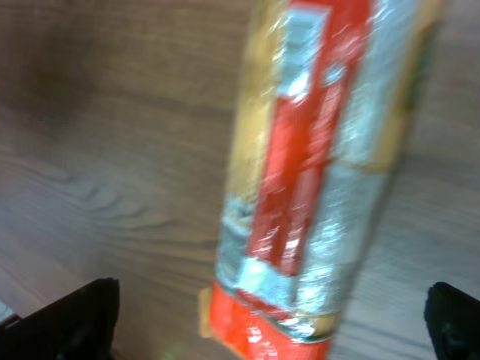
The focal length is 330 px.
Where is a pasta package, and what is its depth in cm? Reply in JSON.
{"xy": [335, 58], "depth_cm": 12.3}
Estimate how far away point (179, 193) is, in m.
0.238
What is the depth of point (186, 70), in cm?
20.7
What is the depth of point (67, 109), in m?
0.280
